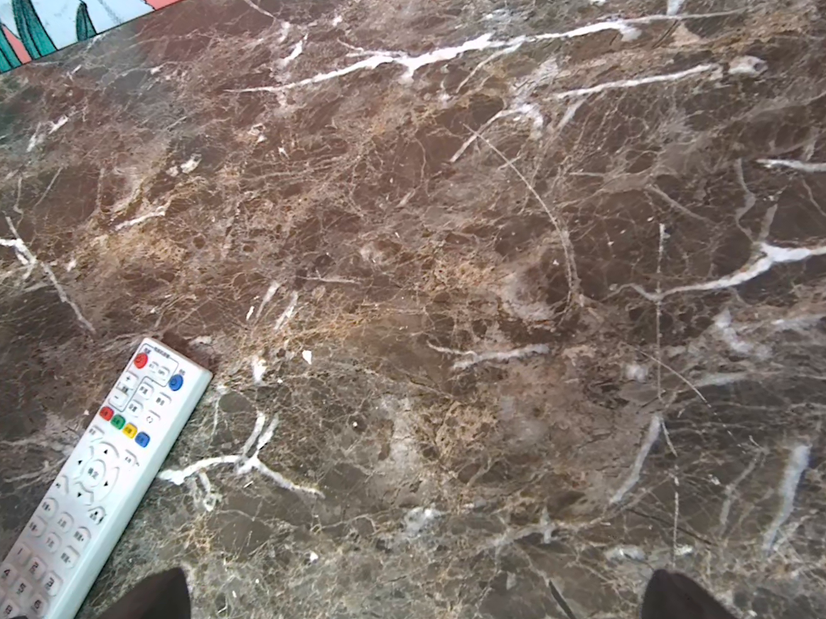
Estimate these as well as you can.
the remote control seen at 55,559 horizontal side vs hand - Left.
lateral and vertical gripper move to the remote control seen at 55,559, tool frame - 18.8 cm to the left, then 12.9 cm down.
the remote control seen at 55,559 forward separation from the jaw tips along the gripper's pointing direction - 11.5 cm.
